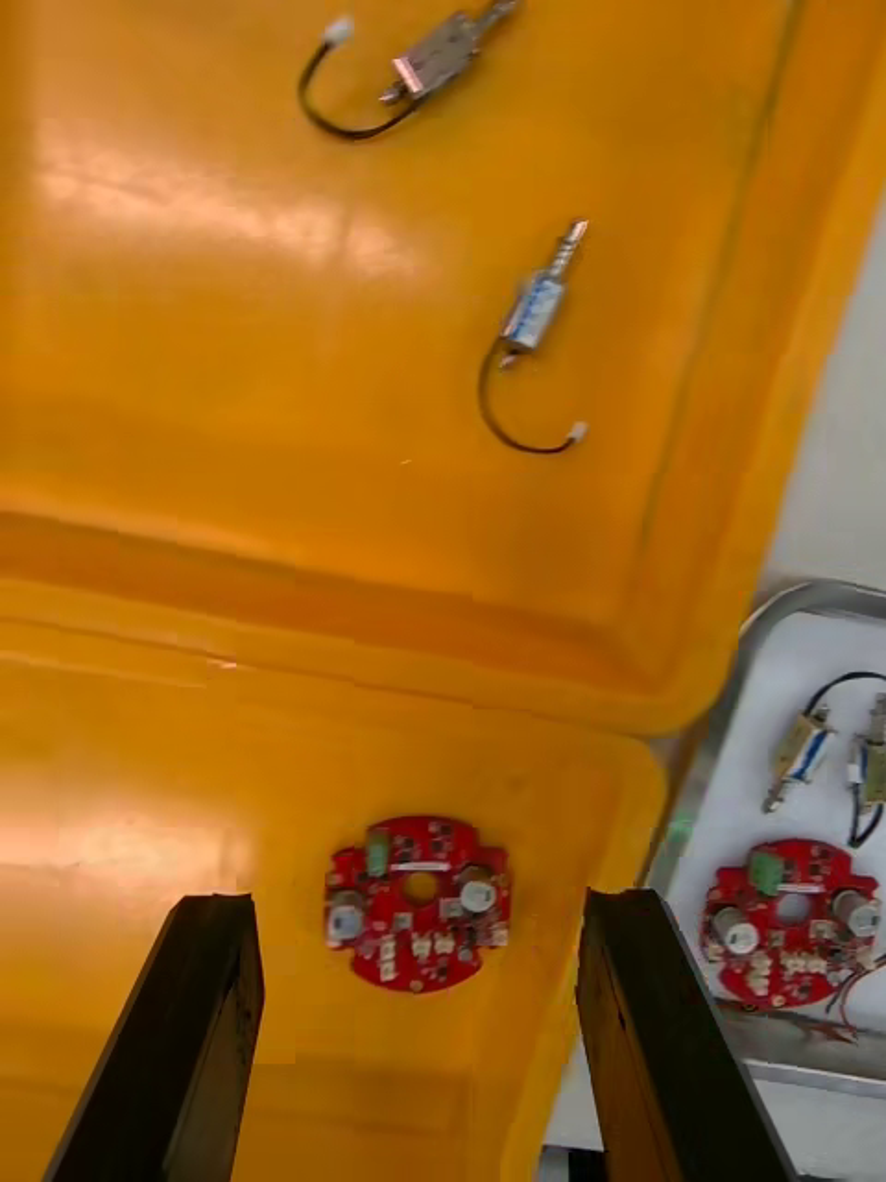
Q: Is the yellow bin at pixel <259, 540> closer to the image's right edge than to its left edge?
A: No
Q: To put the yellow bin at pixel <259, 540> at the image centre by sliding the object itself, should it move right or left?
A: Right
